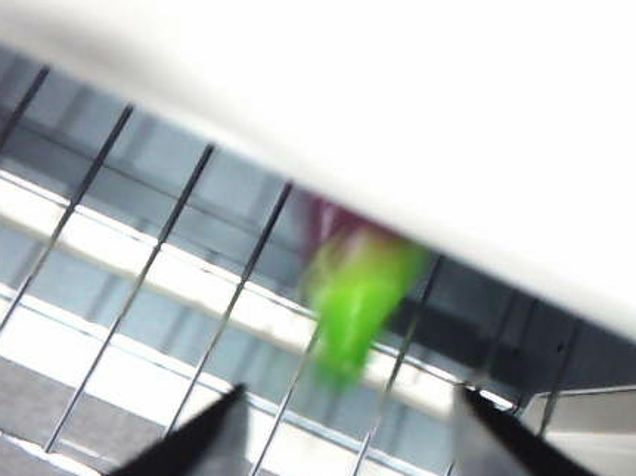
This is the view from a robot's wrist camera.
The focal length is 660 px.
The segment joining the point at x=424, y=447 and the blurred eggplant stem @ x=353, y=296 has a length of four inches.
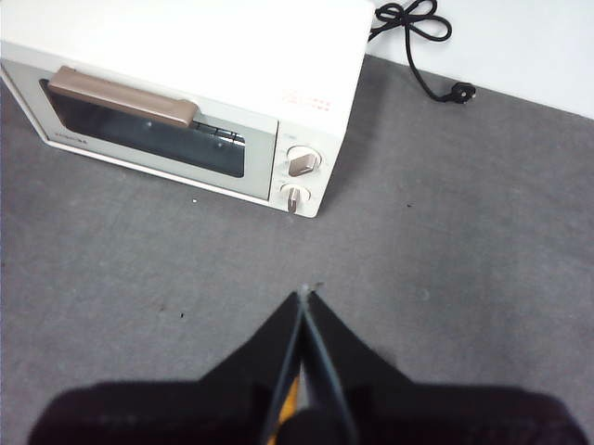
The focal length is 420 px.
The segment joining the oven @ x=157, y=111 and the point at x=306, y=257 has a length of ten inches.
